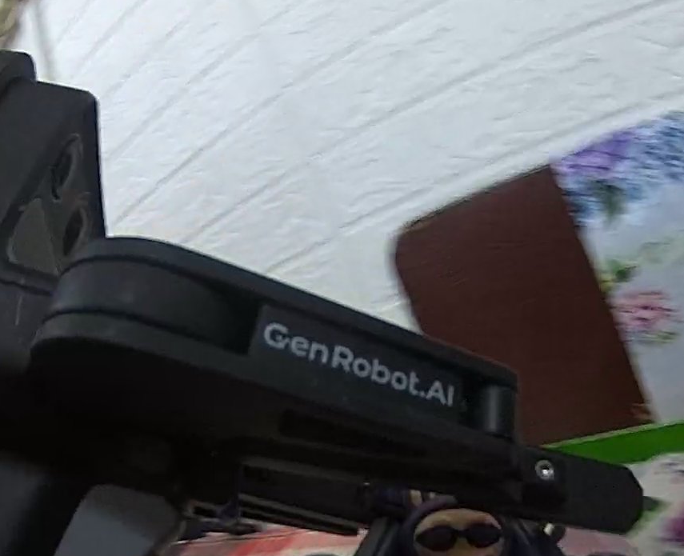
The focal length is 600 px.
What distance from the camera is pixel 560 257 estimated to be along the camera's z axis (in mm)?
431

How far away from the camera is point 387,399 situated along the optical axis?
0.09 m

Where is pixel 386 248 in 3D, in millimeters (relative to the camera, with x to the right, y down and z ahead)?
(39, -26, 531)

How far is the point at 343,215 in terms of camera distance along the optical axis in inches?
21.54

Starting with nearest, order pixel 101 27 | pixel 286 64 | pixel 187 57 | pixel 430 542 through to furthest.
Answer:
pixel 430 542
pixel 286 64
pixel 187 57
pixel 101 27

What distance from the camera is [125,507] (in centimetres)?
10.9

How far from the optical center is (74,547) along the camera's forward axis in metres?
0.10

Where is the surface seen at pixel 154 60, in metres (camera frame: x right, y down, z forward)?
(-0.224, -0.258, 0.640)

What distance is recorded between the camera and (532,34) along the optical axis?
0.43 m

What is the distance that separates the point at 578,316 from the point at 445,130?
0.618ft

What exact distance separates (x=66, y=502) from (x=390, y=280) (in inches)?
17.45

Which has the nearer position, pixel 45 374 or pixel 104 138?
pixel 45 374

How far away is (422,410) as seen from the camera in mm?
92

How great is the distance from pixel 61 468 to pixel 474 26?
0.46 metres

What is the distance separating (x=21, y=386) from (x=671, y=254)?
41.2 cm

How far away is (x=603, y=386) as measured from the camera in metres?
0.43

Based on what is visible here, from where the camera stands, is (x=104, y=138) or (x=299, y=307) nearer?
(x=299, y=307)

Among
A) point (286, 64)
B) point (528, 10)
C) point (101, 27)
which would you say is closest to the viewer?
point (528, 10)

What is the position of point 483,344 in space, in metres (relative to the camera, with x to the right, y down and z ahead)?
(0.117, 0.054, 0.480)

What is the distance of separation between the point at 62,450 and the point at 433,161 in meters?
0.43

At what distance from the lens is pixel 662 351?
0.40m

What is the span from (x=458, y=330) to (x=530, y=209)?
12.0 cm

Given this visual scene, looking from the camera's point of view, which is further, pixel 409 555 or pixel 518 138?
pixel 518 138
